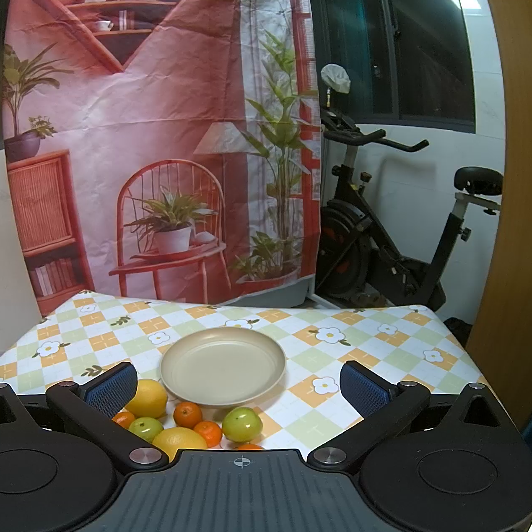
<question>Dragging a cursor across the photo from the right edge to the left edge, which would it pass first, the orange at (209, 429) or the exercise bike at (358, 253)?</question>
<answer>The exercise bike.</answer>
<question>If this photo were flipped top-to-bottom, would the exercise bike at (358, 253) be to the right or left of the lemon at (149, 403)?</question>
<answer>Right.</answer>
<question>Suppose a cable pulls the lemon at (149, 403) and the exercise bike at (358, 253) toward the lens at the same speed. Does the exercise bike at (358, 253) arrive first?</question>
<answer>No.</answer>
